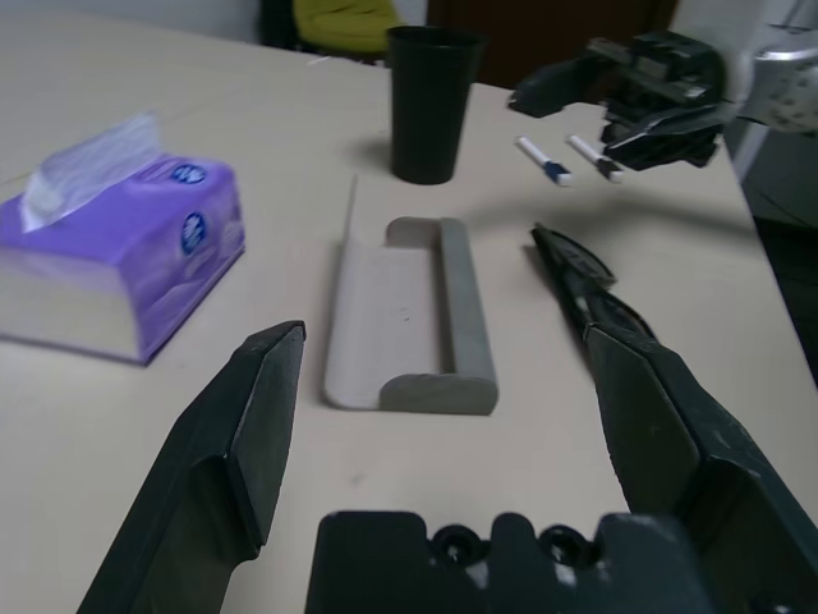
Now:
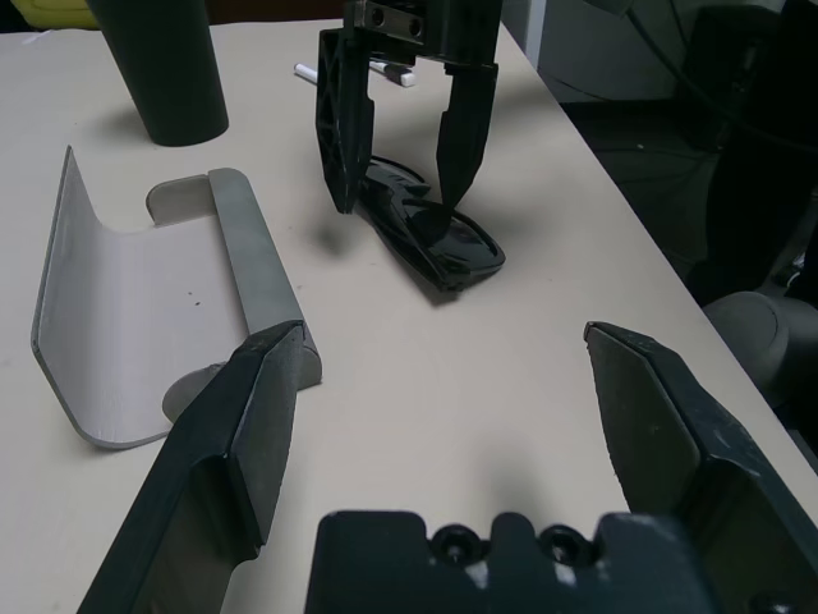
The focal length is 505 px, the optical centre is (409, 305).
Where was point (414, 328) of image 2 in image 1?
[573, 398]
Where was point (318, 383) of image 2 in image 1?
[487, 413]
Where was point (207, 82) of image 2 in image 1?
[452, 141]
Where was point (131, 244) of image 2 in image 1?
[365, 255]
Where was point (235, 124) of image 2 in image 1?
[459, 177]
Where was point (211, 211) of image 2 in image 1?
[432, 248]
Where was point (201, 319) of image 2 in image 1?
[408, 331]
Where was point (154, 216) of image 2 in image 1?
[388, 239]
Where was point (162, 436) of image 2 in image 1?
[366, 409]
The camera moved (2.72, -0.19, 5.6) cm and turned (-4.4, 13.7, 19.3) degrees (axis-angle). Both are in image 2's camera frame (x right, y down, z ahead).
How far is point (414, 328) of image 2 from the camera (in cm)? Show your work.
Same point in image 1: (573, 398)
Lens distortion: small
Without the rotation = (573, 398) rotated by (4.4, -13.7, -19.3) degrees = (462, 319)
Shift in x = 462 - 414 = 48 px
Pixels from centre = 462 - 409 = 53 px
Depth = (focal length * move right - pixels from centre * move ahead) / shift = (505 * 2.72 - 53 * 5.6) / 48 = (1373.6 - 296.8) / 48 = 1076.8 / 48 = 22.4 cm
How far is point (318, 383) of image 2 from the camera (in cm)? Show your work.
Same point in image 1: (487, 413)
Lens distortion: small
Without the rotation = (487, 413) rotated by (4.4, -13.7, -19.3) degrees = (392, 361)
Shift in x = 392 - 318 = 74 px
Pixels from centre = 392 - 409 = -17 px
Depth = (focal length * move right - pixels from centre * move ahead) / shift = (505 * 2.72 - (-17) * 5.6) / 74 = (1373.6 - (-95.2)) / 74 = 1468.8 / 74 = 19.8 cm
